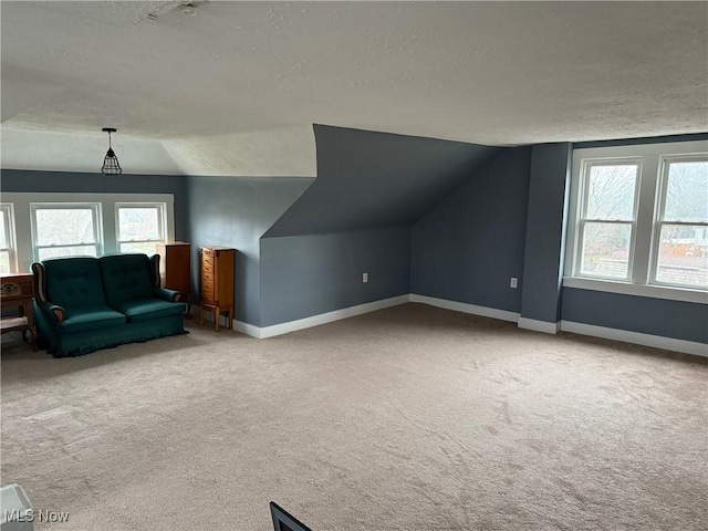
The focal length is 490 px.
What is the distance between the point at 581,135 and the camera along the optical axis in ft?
14.5

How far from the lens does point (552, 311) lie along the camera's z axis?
5.38 m

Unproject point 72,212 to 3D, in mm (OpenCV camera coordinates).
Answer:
(-3013, -562, 5254)

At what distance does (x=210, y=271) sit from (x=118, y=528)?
3.24 meters

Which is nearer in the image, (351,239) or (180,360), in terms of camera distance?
(180,360)

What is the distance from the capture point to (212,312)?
5418mm

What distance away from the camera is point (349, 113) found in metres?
3.22

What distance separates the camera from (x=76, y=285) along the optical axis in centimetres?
492

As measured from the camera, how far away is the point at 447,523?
2334 millimetres

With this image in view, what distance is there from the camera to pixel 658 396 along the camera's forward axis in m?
3.75

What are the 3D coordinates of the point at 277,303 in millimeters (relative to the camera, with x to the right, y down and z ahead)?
(-823, 408, 5254)

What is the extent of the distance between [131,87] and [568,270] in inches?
182

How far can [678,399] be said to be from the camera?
3.70 metres

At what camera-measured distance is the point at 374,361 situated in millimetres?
4488

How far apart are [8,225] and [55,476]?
3168mm

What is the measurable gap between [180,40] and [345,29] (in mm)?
612

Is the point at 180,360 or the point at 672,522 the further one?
the point at 180,360

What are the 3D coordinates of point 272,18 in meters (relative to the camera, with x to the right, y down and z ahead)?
(-0.25, -0.77, 1.53)

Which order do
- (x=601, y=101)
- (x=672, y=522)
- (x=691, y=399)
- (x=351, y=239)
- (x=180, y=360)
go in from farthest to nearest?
(x=351, y=239) → (x=180, y=360) → (x=691, y=399) → (x=601, y=101) → (x=672, y=522)

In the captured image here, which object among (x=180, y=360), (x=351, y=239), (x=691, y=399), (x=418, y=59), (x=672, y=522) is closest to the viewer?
(x=418, y=59)

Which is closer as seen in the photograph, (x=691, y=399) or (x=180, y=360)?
(x=691, y=399)

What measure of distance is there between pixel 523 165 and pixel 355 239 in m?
2.13

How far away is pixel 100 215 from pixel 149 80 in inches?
141
